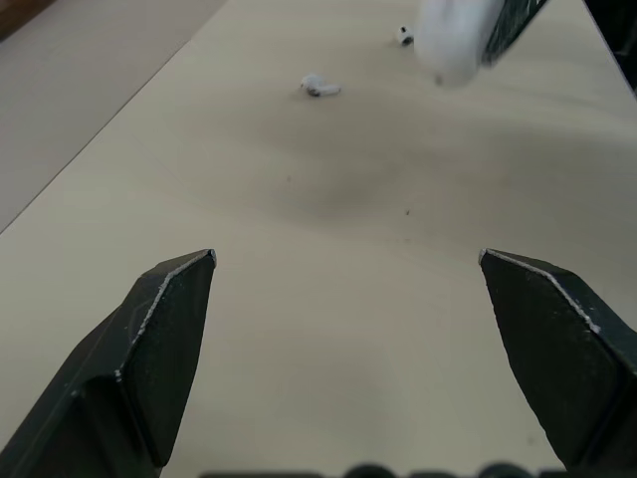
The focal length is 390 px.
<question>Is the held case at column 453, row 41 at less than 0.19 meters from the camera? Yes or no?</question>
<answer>Yes</answer>
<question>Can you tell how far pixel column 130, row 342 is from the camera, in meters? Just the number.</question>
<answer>0.061</answer>
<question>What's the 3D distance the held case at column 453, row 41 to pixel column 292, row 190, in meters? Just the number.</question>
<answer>0.120</answer>
